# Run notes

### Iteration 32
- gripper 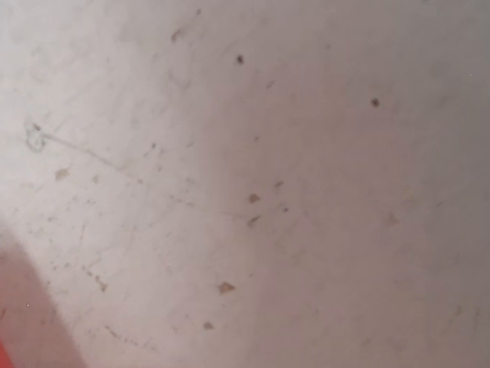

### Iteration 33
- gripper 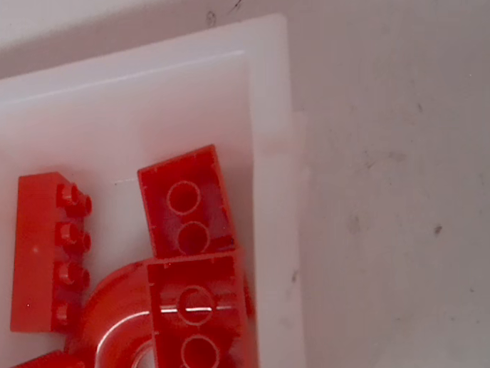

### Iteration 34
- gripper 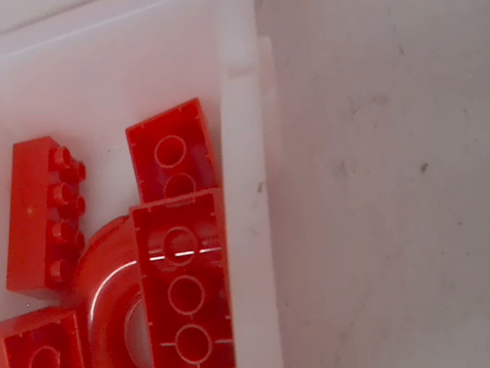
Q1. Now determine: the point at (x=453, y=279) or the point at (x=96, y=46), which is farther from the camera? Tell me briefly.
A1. The point at (x=453, y=279), I'd say.

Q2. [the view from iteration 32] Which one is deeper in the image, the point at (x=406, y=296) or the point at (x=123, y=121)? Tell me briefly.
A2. the point at (x=406, y=296)

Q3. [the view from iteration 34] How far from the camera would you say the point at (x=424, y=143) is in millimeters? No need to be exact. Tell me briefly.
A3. Looks like 211 millimeters.

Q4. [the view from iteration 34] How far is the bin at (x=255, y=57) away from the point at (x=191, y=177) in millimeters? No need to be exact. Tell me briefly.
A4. 61 millimeters or so.

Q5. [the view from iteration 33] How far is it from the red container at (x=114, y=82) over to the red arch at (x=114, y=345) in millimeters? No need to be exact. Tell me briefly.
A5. roughly 91 millimeters

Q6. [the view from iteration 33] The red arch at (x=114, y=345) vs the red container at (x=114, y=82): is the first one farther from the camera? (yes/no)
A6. Yes.

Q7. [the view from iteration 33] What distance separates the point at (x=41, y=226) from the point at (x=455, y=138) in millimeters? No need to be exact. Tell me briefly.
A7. 157 millimeters or so.

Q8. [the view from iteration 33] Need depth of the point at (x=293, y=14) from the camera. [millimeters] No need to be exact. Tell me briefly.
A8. Looks like 241 millimeters.

